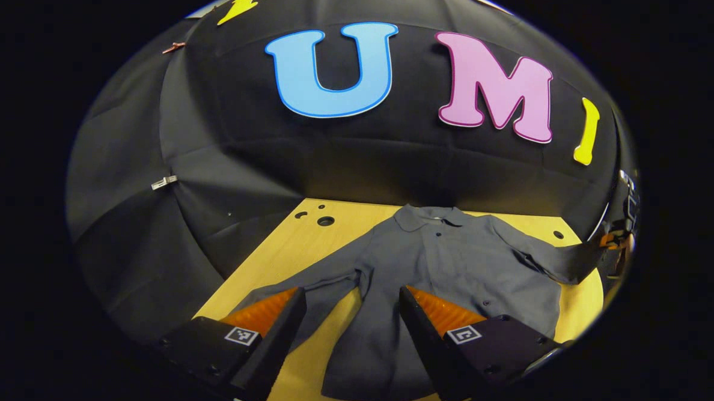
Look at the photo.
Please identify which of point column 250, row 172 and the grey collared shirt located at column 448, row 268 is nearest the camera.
That would be the grey collared shirt located at column 448, row 268.
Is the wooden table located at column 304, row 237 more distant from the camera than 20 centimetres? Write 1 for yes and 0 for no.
1
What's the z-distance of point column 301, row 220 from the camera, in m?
About 0.580 metres.
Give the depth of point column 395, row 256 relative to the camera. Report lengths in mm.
Looks like 416 millimetres.
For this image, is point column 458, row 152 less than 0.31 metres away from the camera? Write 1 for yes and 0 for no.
0
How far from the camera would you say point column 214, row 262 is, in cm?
Somewhere near 58.2 centimetres.
